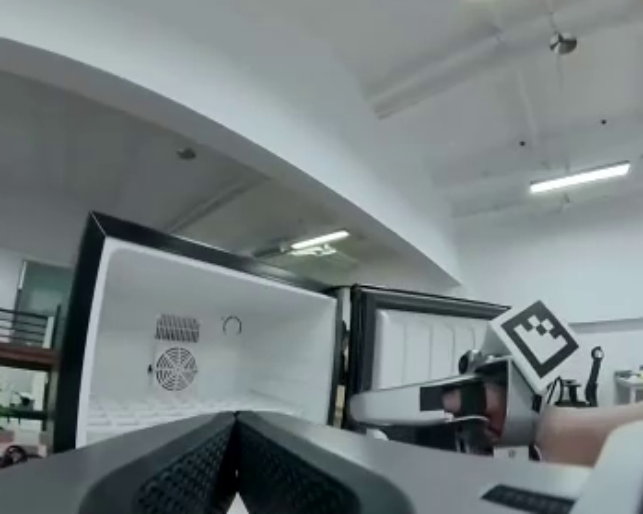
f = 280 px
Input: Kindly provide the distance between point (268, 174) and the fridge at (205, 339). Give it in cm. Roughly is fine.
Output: 147 centimetres
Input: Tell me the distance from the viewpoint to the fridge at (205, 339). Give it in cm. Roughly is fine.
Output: 49 centimetres
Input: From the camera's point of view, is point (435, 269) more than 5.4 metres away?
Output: No
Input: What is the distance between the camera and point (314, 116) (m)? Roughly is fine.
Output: 2.06 metres
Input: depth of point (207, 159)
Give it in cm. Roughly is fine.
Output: 279 centimetres
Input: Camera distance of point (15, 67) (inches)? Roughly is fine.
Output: 24 inches
